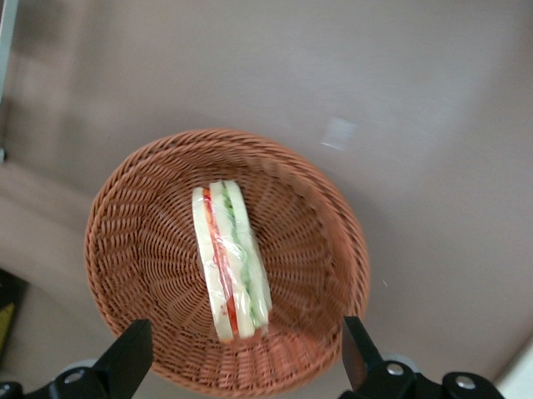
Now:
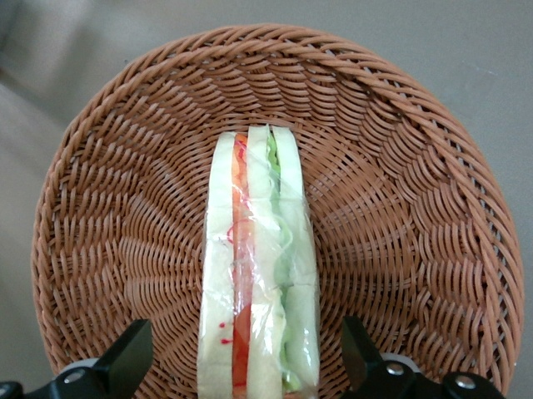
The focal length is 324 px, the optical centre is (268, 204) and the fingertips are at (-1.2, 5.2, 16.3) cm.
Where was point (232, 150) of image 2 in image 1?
[203, 204]
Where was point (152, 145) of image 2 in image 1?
[147, 197]
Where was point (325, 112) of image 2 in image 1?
[254, 165]
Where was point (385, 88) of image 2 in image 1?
[283, 163]
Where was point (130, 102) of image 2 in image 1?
[130, 181]
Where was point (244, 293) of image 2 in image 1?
[229, 290]
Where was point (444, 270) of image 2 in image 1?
[336, 246]
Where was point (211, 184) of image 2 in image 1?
[196, 230]
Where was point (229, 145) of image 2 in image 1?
[200, 200]
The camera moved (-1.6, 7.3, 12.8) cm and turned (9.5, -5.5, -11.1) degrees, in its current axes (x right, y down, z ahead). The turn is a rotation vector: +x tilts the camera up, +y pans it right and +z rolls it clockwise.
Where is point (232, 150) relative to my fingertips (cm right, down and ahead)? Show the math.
Same point in image 1: (203, 204)
Lens distortion: small
Without the rotation = (203, 204) rotated by (-9.5, 5.5, 11.1) degrees = (230, 248)
Disparity in y = 248 - 150 = 98 px
Pixels from centre = 248 - 204 = 44 px
Depth = (focal length * move down - pixels from centre * move ahead) / disparity = (324 * 7.3 - 44 * 12.8) / 98 = (2365.2 - 563.2) / 98 = 1802 / 98 = 18.4 cm
Right of the camera = (x - centre x) * depth / focal length = (232 - 268) * 18.4 / 324 = -2.0 cm
Down from the camera = (y - centre y) * depth / focal length = (150 - 204) * 18.4 / 324 = -3.1 cm
Offset = (right, down, depth) - fingertips = (-2.0, -3.1, 18.4) - (-1.2, 5.2, 16.3) = (-0.8, -8.3, 2.1) cm
Would closing now pinch that exact spot? no
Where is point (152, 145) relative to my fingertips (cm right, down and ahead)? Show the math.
Same point in image 1: (147, 197)
Lens distortion: small
Without the rotation = (147, 197) rotated by (-9.5, 5.5, 11.1) degrees = (179, 230)
Disparity in y = 230 - 145 = 85 px
Pixels from centre = 230 - 204 = 26 px
Depth = (focal length * move down - pixels from centre * move ahead) / disparity = (324 * 7.3 - 26 * 12.8) / 85 = (2365.2 - 332.8) / 85 = 2032.4 / 85 = 23.9 cm
Right of the camera = (x - centre x) * depth / focal length = (152 - 268) * 23.9 / 324 = -8.6 cm
Down from the camera = (y - centre y) * depth / focal length = (145 - 204) * 23.9 / 324 = -4.4 cm
Offset = (right, down, depth) - fingertips = (-8.6, -4.4, 23.9) - (-1.2, 5.2, 16.3) = (-7.4, -9.6, 7.6) cm
Would closing now pinch that exact spot? no
